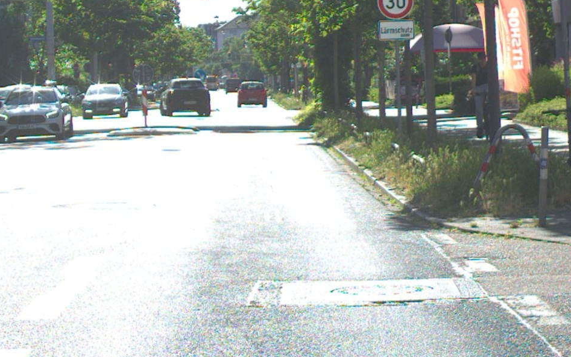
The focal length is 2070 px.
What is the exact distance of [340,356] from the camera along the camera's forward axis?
1084 cm

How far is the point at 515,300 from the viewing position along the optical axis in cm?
1312

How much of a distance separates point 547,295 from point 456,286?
818 millimetres

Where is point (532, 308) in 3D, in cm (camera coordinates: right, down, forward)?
(150, 79, 1264)

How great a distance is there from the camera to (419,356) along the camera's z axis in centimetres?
1087

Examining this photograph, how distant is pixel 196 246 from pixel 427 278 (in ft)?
13.0

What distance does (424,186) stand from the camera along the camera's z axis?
27.0 m

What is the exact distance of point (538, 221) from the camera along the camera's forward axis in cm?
2045

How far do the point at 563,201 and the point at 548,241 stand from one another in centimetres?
116

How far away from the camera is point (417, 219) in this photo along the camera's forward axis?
2199 cm

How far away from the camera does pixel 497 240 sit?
19.0 m

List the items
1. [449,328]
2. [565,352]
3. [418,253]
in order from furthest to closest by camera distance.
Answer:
[418,253], [449,328], [565,352]

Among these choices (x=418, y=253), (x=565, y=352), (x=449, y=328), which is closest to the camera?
(x=565, y=352)

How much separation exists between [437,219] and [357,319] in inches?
375

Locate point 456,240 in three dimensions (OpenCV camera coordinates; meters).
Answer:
(1.57, 0.56, 18.97)

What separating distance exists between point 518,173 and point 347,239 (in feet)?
13.3

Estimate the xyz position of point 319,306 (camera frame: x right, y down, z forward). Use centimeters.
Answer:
(21, 80, 1303)

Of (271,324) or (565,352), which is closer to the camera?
(565,352)

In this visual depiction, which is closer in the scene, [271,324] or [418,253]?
[271,324]

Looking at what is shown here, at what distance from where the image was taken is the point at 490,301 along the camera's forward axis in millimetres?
13267

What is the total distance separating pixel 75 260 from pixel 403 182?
12.7 metres

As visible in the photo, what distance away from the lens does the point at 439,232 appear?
20005 mm

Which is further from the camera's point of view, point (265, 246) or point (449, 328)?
point (265, 246)
